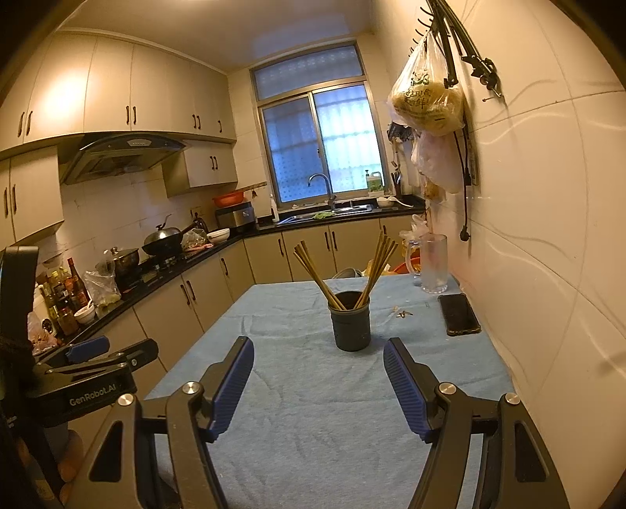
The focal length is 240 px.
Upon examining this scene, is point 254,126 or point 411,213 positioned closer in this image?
point 411,213

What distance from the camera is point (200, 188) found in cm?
178.4

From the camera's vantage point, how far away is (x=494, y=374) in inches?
11.94

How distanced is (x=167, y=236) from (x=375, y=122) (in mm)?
1944

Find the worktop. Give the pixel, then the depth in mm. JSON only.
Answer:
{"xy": [485, 376], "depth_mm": 307}

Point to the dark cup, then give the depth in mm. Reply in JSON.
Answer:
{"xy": [349, 326], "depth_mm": 439}

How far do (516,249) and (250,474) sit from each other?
0.67m

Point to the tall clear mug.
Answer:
[433,263]

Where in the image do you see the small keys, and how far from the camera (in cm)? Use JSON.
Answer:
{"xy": [403, 313], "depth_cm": 54.3}

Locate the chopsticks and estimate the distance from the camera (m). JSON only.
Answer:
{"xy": [373, 278], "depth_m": 0.431}

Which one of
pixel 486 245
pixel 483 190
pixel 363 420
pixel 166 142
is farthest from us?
pixel 166 142

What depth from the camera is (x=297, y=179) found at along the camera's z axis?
2.27m

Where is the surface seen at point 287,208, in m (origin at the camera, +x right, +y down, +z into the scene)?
(-0.296, -0.674, 2.330)

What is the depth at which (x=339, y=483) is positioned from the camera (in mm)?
212

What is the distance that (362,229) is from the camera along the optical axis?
1.63m

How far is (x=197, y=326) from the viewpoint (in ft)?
4.31

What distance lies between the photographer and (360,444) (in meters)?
0.26

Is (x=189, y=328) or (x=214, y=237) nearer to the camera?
(x=189, y=328)

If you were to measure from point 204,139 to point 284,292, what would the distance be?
1.74 m

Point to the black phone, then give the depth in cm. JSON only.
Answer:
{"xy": [459, 314], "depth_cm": 47.5}

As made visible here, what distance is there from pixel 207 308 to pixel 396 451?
1.43 m

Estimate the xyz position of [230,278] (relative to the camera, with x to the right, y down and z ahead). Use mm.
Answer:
(-631, 18, 1683)

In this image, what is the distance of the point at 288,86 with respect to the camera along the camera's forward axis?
1877mm
